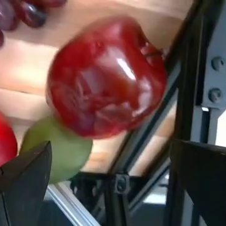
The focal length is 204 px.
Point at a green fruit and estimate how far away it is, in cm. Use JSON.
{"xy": [61, 150], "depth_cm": 17.6}
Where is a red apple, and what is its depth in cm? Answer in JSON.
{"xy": [104, 79], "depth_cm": 12.3}
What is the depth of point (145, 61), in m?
0.126
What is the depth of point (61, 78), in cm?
12.9
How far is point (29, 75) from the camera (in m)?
0.183
